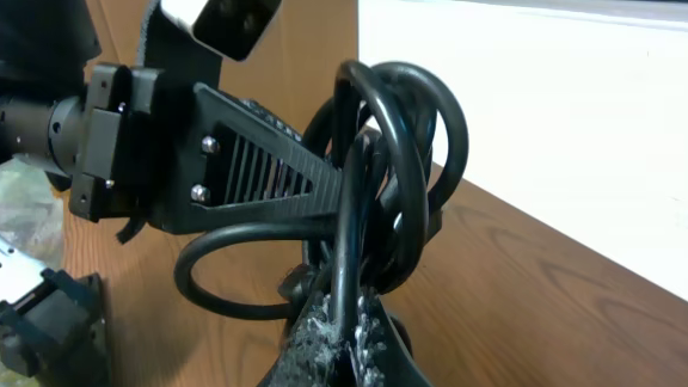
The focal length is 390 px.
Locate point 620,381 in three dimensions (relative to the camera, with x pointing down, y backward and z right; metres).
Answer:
(0.225, -0.465, 0.331)

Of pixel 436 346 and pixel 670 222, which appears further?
pixel 670 222

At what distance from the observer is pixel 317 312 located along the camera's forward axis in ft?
0.266

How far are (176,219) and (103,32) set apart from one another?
789 millimetres

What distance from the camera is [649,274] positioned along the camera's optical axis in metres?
0.598

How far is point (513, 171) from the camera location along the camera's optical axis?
0.768m

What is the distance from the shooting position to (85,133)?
15.1 cm

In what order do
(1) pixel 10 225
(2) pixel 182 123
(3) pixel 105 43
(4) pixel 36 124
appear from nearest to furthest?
1. (2) pixel 182 123
2. (4) pixel 36 124
3. (3) pixel 105 43
4. (1) pixel 10 225

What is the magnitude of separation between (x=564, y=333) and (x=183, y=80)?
0.568 m

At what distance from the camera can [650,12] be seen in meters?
0.519

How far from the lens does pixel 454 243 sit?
69.6 cm

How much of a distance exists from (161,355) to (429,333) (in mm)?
368

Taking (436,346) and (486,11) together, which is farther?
(486,11)

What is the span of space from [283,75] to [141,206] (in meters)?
0.903

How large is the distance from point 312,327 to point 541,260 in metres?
0.669

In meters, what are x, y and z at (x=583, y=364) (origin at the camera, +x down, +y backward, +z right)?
(0.214, -0.485, 0.299)

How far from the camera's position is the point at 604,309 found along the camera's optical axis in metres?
0.555

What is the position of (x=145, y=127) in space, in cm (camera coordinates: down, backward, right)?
(-2.7, -15.5, -8.1)

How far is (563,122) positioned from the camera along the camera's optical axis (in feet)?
2.137

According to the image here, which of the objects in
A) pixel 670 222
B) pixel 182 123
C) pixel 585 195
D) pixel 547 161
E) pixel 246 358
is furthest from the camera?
pixel 547 161

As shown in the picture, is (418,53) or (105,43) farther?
(418,53)

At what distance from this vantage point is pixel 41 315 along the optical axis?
38.2 centimetres

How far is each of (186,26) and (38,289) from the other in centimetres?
37.7
